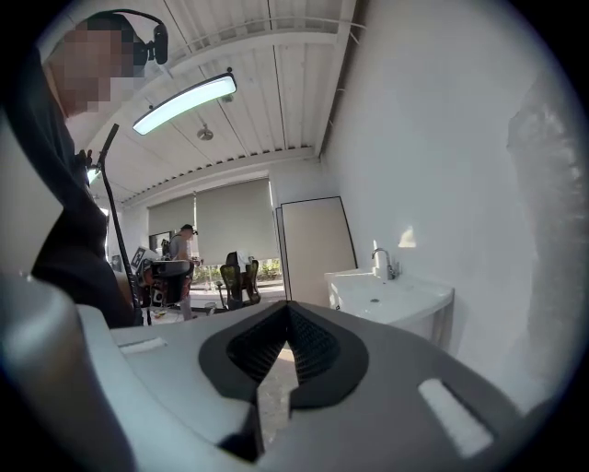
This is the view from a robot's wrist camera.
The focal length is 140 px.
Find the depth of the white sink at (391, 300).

That's 25.1in.

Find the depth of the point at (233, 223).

That's 105.7in.

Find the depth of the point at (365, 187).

That's 50.7in.

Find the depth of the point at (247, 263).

That's 67.8in.

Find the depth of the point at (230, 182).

That's 106.4in.

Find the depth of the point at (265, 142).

That's 85.4in.

